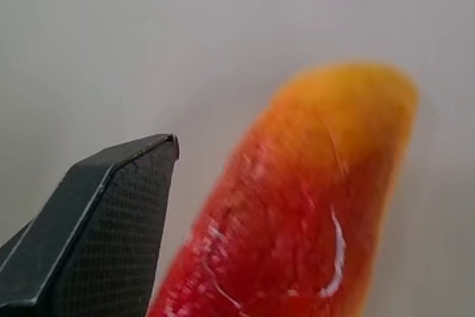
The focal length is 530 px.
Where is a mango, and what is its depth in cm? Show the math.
Position in the image: (276, 273)
Endpoints: (194, 226), (367, 294)
Size in pixels = √((367 − 194)² + (294 − 226)²) = 186 px
True size ≈ 4.6 cm
Depth = focal length × true size / size in pixels = 530 × 4.6 / 186 = 13.1 cm
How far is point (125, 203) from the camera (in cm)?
7.6
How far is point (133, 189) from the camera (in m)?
0.08
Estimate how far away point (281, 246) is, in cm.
12.5
